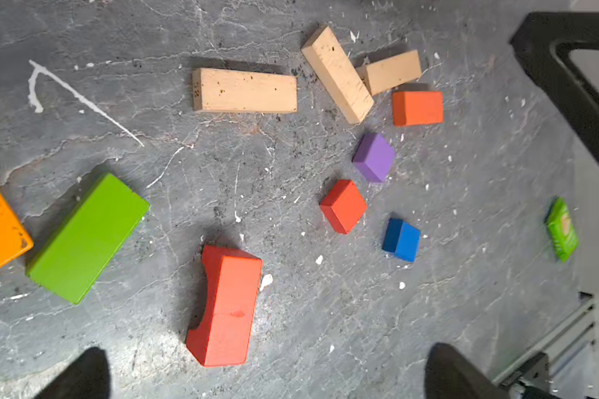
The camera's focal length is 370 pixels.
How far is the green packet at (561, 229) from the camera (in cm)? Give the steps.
Real size ≈ 8.7 cm
Endpoints: (552, 202), (570, 256)
Size in the image = √((570 - 552)² + (256 - 202)²) = 57 px
Distance from the camera = focal length × real size / size in the image = 370 × 8.7 / 57 = 56.5 cm
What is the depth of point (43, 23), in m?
0.194
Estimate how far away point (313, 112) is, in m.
0.296
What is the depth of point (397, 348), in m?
0.354
